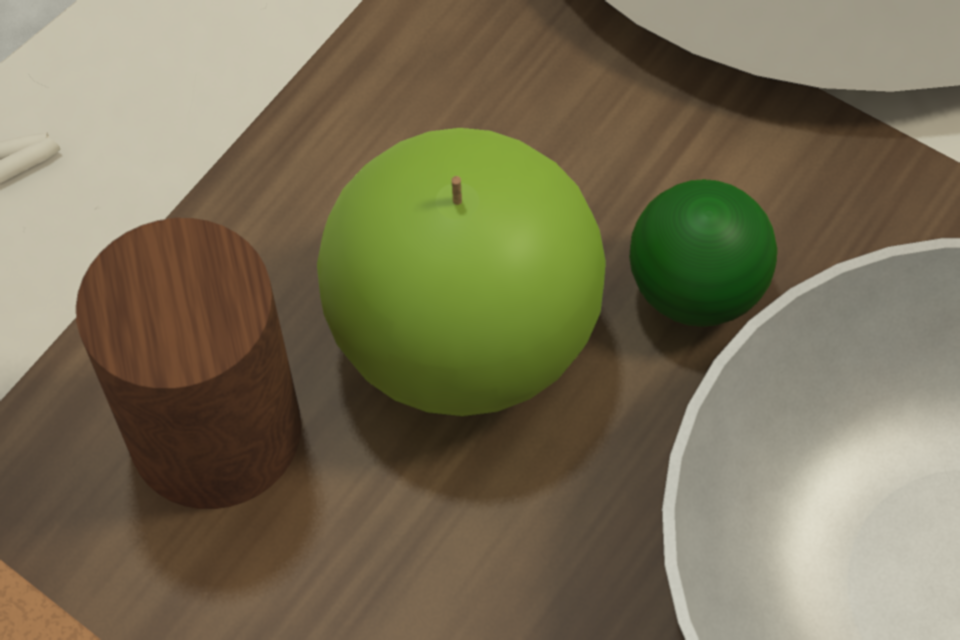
Tell me the distance from the viewpoint to the ball seen at (703, 253). Tell me briefly. About 547 millimeters from the camera.
Tell me the distance from the viewpoint to pixel (118, 336). Tell me briefly. 497 millimeters.
how far is pixel (459, 174) from the ball seen at (703, 253) in real life
Tell me briefly. About 76 millimeters.
Range to pixel (458, 145)? Tell me briefly. About 530 millimeters.
